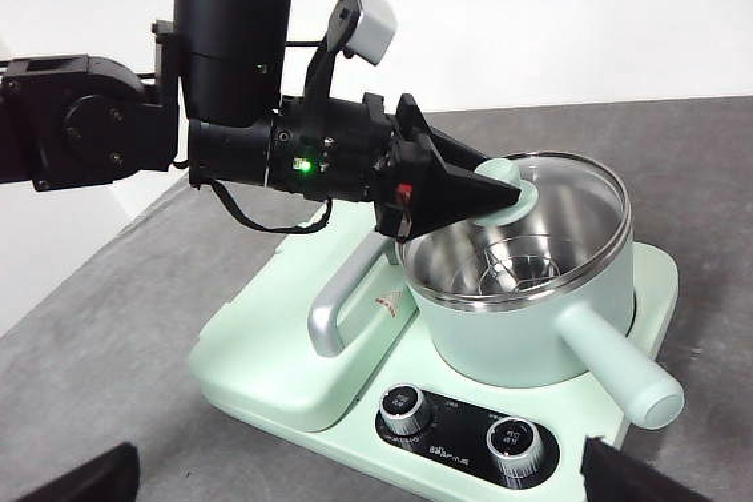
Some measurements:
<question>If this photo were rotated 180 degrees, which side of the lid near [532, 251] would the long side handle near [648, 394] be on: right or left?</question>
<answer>left</answer>
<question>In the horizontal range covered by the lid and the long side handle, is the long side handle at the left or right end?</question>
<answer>right</answer>
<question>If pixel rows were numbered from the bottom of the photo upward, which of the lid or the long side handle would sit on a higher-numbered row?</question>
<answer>the lid</answer>
